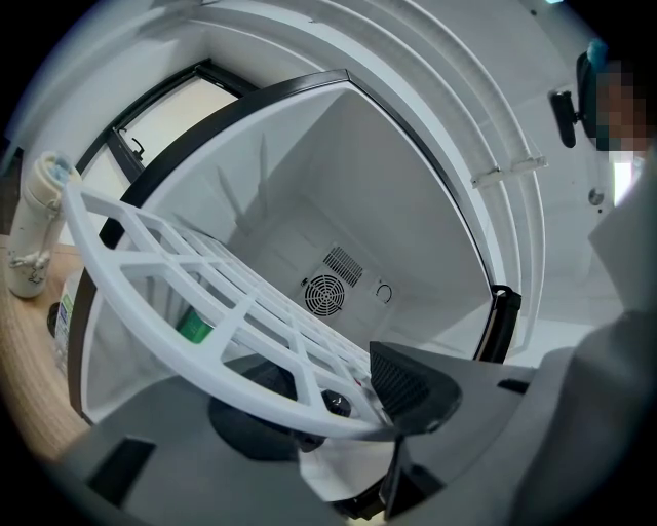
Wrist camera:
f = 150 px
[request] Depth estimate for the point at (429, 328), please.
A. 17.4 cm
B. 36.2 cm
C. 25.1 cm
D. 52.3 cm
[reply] C
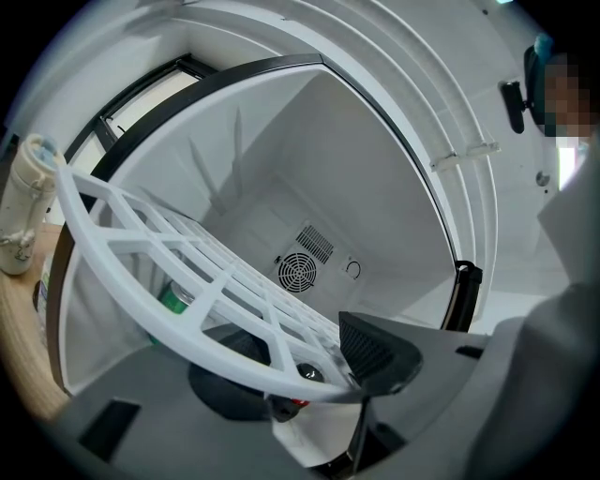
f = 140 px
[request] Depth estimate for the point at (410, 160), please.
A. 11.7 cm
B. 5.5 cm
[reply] A
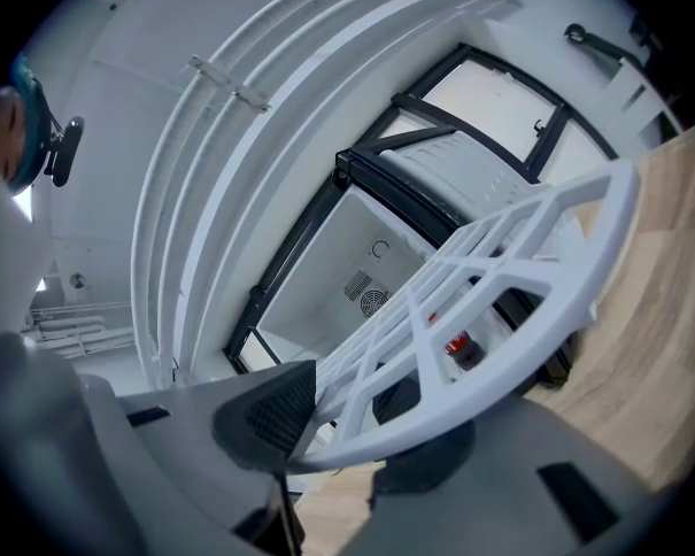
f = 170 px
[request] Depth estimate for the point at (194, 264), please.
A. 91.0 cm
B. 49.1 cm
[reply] A
